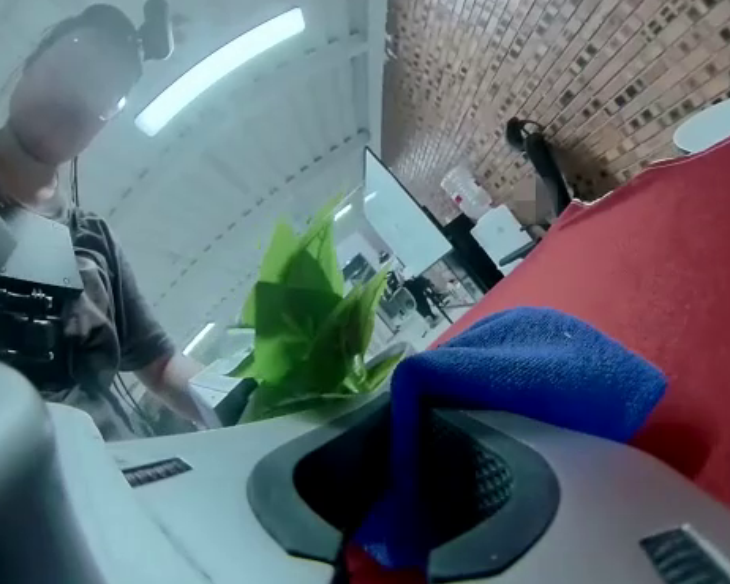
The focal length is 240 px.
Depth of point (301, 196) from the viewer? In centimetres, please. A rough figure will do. 382
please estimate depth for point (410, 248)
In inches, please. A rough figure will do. 85
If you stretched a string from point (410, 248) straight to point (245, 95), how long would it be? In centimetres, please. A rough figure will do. 209
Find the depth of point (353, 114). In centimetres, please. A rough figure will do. 277
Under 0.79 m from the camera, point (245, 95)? no
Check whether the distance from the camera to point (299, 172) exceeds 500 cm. no
